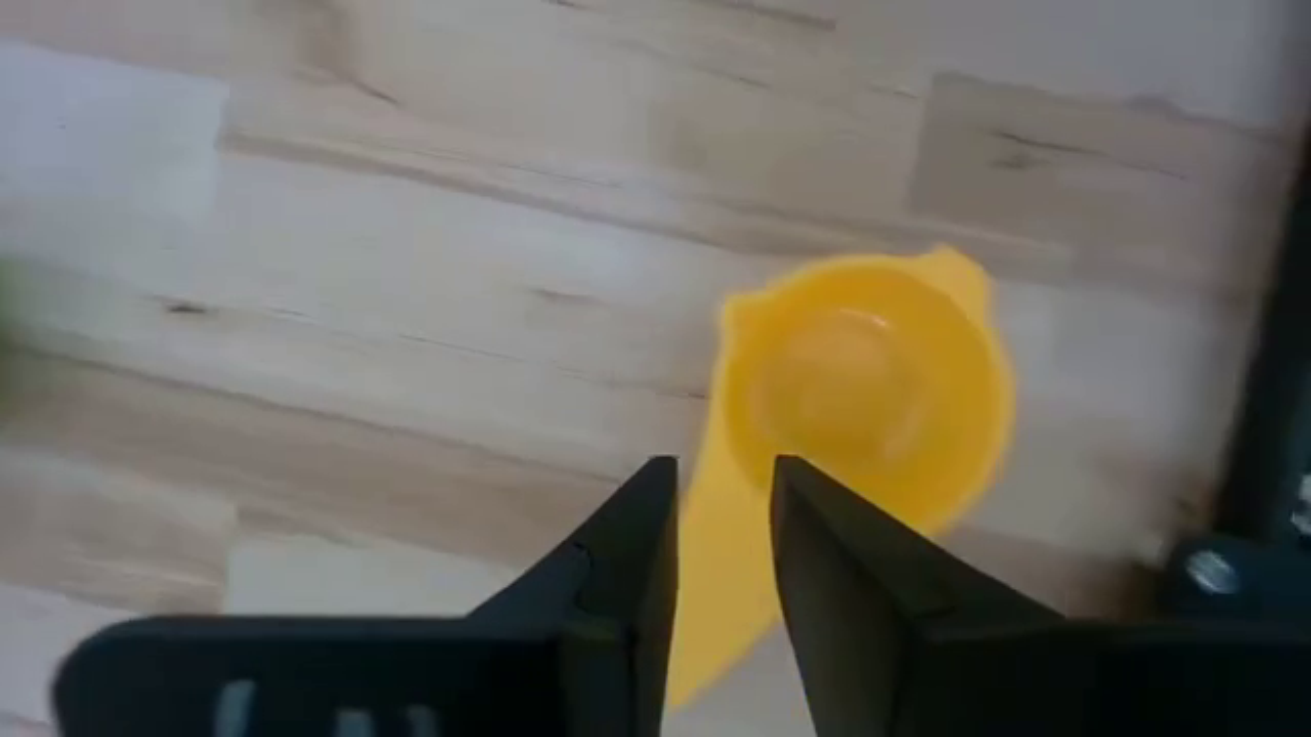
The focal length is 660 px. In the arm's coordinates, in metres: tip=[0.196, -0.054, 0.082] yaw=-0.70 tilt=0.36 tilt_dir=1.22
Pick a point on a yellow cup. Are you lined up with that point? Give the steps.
Yellow cup: pixel (863, 387)
Where the gripper would land: (737, 435)
Error right in the picture ~ 0.035 m
Error up in the picture ~ 0.013 m
Picture right, in the arm's axes = (cos(yaw), sin(yaw)) = (cos(-0.70), sin(-0.70)) = (0.765, -0.644)
Picture up, in the arm's axes = (-sin(yaw), cos(yaw)) = (0.644, 0.765)
Move = error right * picture right + error up * picture up = 0.035 * (0.765, -0.644) + 0.013 * (0.644, 0.765) = (0.035, -0.013) m
Target = tip + move = (0.196, -0.054) + (0.035, -0.013) = (0.231, -0.067) m
Length of the move = sqrt(0.035**2 + (-0.013)**2) = 0.037 m
Lined up (within 0.02 m)? 0.037 >= 0.02, so no
